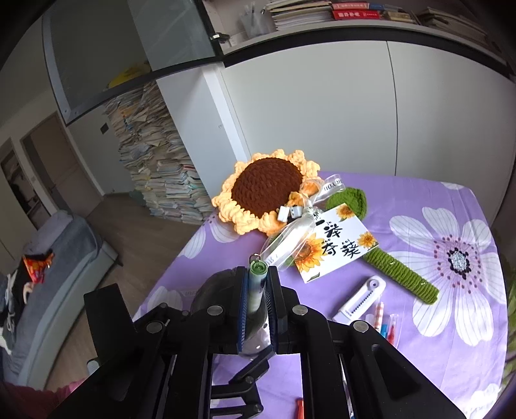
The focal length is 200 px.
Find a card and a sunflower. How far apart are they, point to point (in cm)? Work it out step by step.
Card: pixel (339, 239), depth: about 24.6 cm
Sunflower: pixel (309, 256), depth: about 24.4 cm
Gap in the image plane: about 4.8 cm
Depth gap = 24.6 - 24.4 = 0.2 cm
Distance = sqrt(gap in the image plane^2 + depth gap^2) = sqrt(4.8^2 + 0.2^2) = 4.8 cm
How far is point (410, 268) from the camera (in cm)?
20.4
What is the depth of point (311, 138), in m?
0.578
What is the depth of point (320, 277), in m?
0.245
